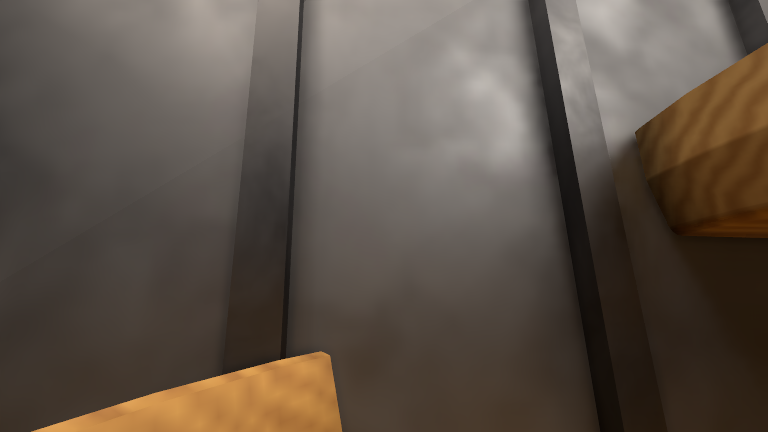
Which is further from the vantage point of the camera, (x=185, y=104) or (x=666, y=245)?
(x=666, y=245)

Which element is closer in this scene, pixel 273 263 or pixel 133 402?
pixel 133 402

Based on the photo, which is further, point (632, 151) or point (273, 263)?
point (632, 151)

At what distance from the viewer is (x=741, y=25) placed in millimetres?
321

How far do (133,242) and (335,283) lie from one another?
13.0cm

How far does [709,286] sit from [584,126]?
161 mm

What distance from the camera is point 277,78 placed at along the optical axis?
0.706 feet

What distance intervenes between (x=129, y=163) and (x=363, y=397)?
0.712ft

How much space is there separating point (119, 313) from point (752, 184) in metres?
0.390

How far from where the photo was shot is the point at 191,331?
18.8 cm

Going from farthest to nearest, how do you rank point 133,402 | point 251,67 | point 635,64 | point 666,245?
point 635,64 > point 666,245 > point 251,67 > point 133,402

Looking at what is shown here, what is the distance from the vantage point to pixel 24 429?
0.166 m

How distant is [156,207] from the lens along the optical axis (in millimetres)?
203

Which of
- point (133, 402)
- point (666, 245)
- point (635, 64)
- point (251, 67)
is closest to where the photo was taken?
point (133, 402)

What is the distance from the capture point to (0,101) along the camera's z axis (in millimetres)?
206

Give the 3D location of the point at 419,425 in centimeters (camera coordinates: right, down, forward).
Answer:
(2.2, 13.1, 19.3)

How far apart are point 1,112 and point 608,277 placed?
42.2 centimetres

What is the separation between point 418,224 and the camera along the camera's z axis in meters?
0.224

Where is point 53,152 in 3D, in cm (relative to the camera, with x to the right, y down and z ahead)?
(-21.7, -4.2, 20.2)

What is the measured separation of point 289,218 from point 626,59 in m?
0.339

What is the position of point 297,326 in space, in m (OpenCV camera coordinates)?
(-0.055, 0.070, 0.197)

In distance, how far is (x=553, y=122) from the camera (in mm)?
256

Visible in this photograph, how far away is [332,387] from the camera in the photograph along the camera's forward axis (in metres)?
0.190
